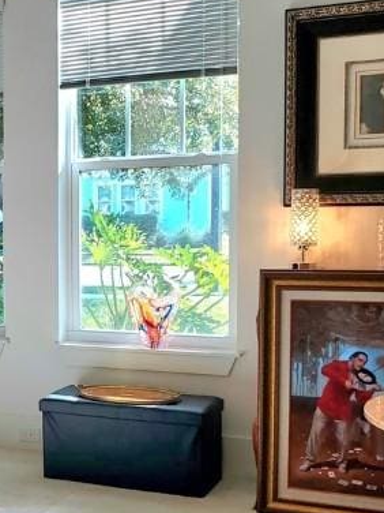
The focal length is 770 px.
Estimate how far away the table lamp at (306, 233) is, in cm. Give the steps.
Edge pixels: (306, 189), (302, 268)
Real span ~ 32.9 cm
Apparent span = sqrt((306 - 302)**2 + (268 - 189)**2) = 79 px
Depth = focal length * real span / apparent span = 770 * 32.9 / 79 = 320.7 cm
